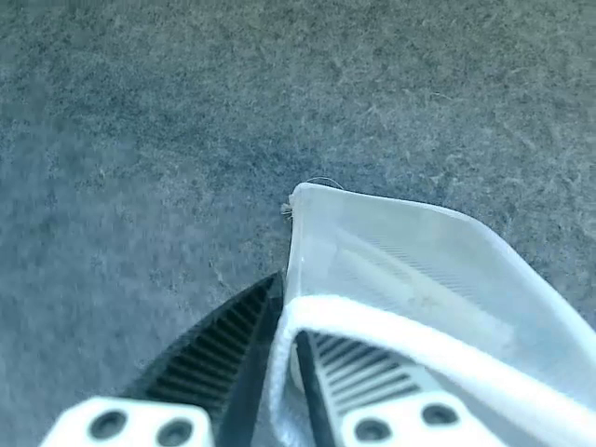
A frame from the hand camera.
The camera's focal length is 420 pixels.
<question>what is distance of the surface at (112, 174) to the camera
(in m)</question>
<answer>0.28 m</answer>
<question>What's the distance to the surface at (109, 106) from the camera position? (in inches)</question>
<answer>11 in</answer>
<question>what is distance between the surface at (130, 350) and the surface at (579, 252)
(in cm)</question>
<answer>30 cm</answer>
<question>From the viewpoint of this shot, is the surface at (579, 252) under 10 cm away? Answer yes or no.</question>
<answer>no</answer>
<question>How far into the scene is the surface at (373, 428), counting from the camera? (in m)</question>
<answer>0.07 m</answer>
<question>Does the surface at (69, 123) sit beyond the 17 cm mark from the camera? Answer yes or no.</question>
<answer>yes</answer>
